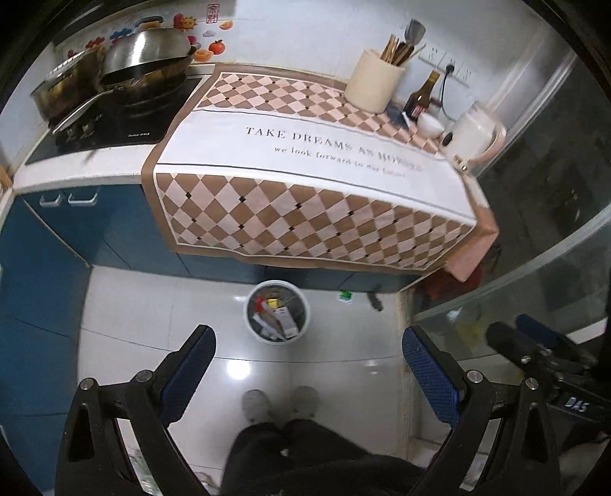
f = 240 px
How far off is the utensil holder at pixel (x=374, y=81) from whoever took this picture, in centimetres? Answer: 57.3cm
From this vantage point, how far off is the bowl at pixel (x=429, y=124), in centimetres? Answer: 66.2cm
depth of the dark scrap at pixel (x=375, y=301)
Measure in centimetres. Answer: 117.9cm
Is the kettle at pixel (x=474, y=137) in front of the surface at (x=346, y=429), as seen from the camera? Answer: yes
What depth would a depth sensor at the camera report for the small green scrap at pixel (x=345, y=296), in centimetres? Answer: 114.9cm
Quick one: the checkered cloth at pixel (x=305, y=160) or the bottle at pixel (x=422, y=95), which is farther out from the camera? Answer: the bottle
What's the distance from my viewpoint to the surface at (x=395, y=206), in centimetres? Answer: 49.3cm
